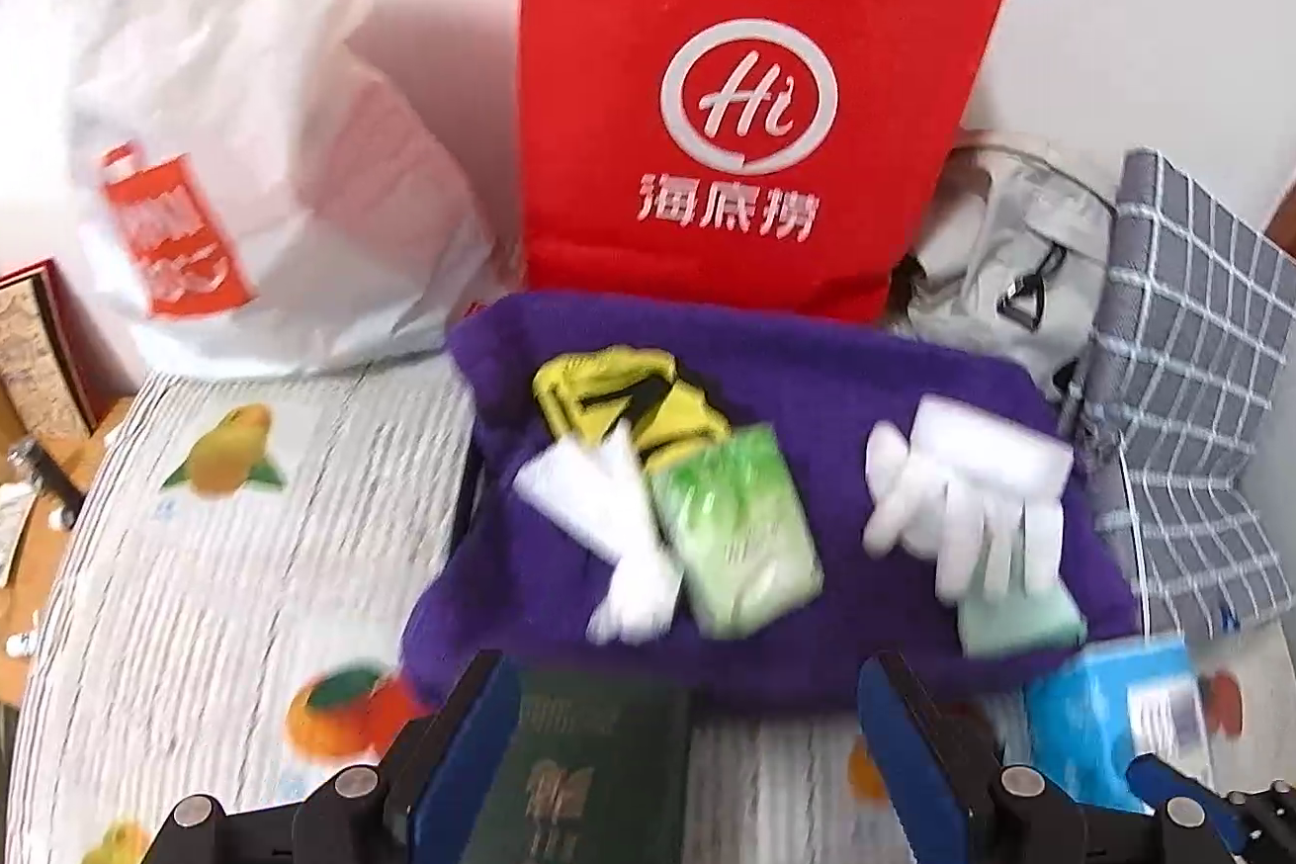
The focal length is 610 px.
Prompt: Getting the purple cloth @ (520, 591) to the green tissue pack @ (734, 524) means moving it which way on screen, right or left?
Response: Right

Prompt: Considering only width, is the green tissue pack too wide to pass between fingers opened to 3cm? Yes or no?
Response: Yes

